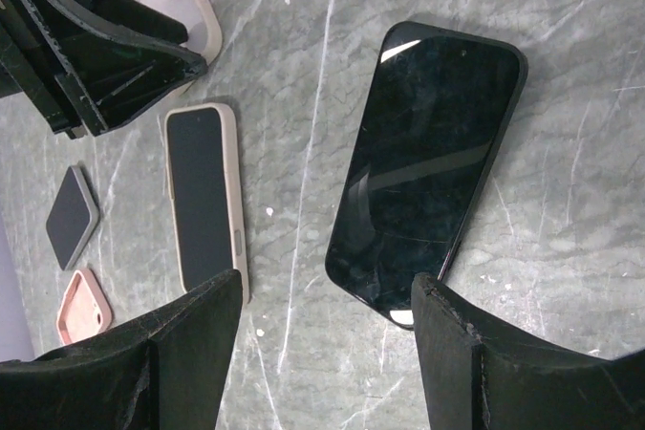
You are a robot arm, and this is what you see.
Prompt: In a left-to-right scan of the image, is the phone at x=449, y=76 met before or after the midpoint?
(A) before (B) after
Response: B

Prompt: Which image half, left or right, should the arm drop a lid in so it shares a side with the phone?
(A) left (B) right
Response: B

